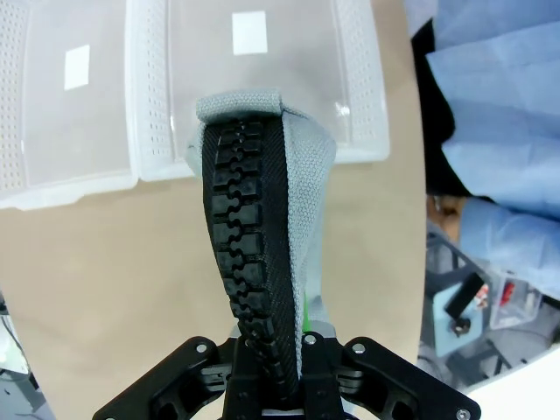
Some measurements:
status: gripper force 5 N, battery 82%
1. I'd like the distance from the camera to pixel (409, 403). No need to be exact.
about 8 cm
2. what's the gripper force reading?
The gripper force is 5 N.
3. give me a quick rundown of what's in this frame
A black gripper is holding a grey fabric item with a chunky black zipper over a tan table, with two white plastic baskets at the top and a person in light blue clothing on the right.
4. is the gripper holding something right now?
Yes, it's holding something made of fabric.
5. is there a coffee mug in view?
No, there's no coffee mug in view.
